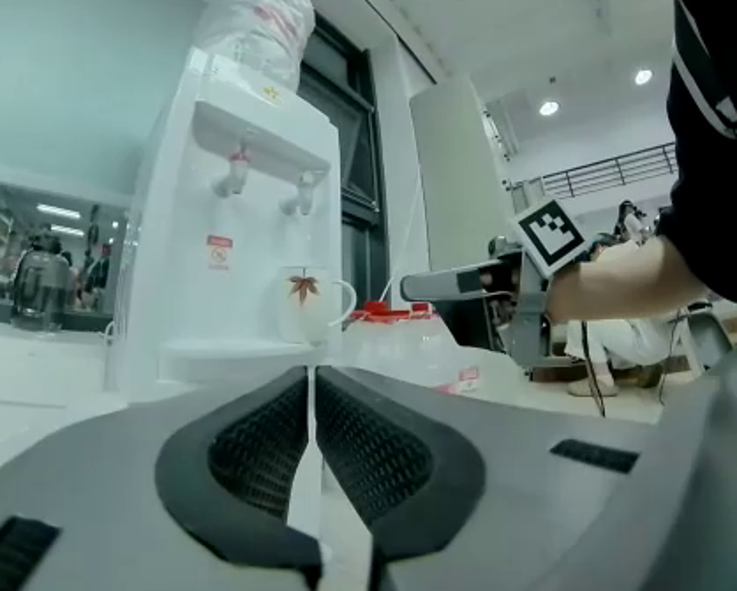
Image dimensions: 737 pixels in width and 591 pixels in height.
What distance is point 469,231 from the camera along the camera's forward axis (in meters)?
1.338

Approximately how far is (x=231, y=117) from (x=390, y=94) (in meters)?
1.873

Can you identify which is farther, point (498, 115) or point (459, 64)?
point (498, 115)

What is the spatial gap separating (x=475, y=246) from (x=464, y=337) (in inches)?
44.65

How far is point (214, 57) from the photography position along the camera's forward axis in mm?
229

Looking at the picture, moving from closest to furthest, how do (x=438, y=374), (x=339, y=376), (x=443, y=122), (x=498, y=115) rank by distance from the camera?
(x=339, y=376) → (x=438, y=374) → (x=443, y=122) → (x=498, y=115)

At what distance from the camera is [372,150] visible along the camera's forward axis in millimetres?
1658

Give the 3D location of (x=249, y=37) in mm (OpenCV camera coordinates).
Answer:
(-196, -464, 306)

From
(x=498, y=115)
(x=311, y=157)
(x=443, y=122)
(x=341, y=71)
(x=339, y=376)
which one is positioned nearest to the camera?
(x=339, y=376)

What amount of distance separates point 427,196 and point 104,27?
1780mm

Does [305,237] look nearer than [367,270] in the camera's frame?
Yes

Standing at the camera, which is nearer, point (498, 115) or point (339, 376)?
point (339, 376)

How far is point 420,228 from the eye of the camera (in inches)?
58.46

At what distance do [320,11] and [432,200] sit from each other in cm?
173.1

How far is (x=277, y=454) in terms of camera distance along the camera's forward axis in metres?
0.090

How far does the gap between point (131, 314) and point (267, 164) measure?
28.4 centimetres

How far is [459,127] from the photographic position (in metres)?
1.355

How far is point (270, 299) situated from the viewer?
35.6cm

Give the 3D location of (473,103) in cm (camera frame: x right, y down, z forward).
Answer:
(66.9, -107.2, 129.3)

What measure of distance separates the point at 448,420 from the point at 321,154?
0.433 meters

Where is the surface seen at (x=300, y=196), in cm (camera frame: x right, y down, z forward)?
(-9.6, -14.3, 35.7)

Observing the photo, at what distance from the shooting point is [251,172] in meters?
0.327

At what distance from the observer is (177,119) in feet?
0.674
